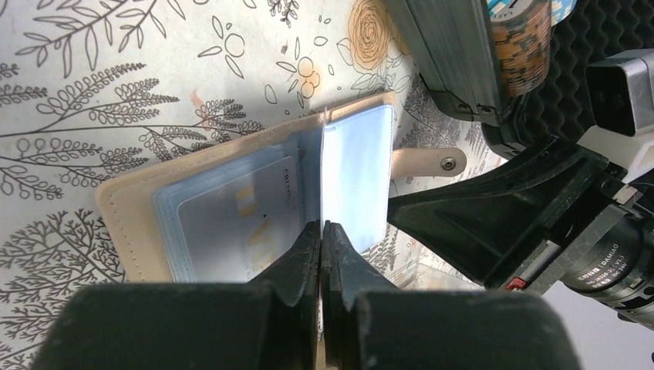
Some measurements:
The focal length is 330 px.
Q: Depth to the spot at pixel <399, 68>, please.
A: From the lens, the spot at pixel <399, 68> is about 20.5 cm away.
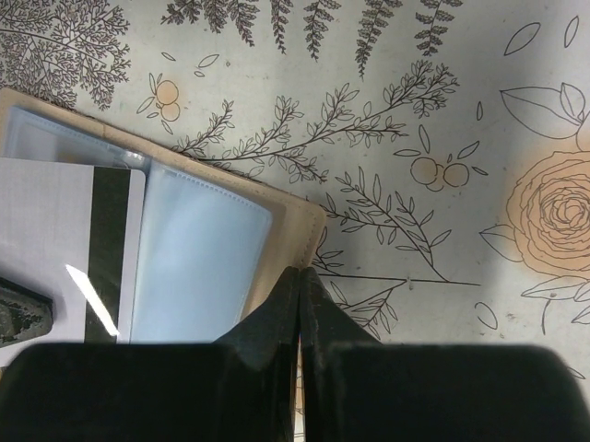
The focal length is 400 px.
Q: Depth to the spot at pixel <454, 166>, please.
A: From the lens, the spot at pixel <454, 166> is about 13.4 cm away.
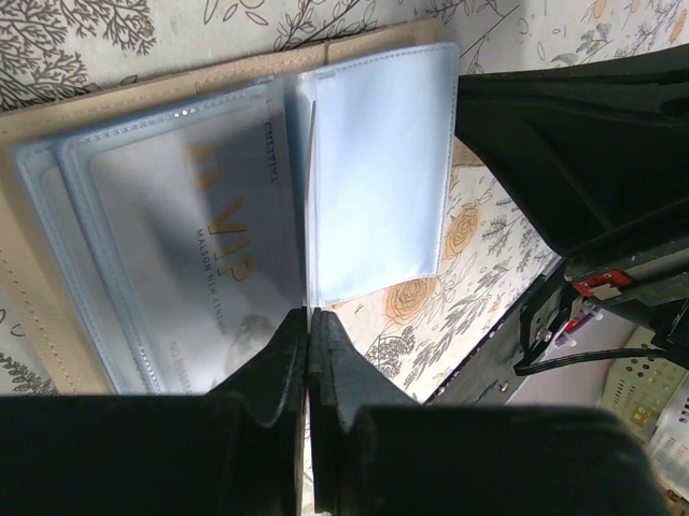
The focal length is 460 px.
Q: Depth to the spot at pixel <230, 386>, please.
A: From the lens, the spot at pixel <230, 386> is about 8.3 cm away.
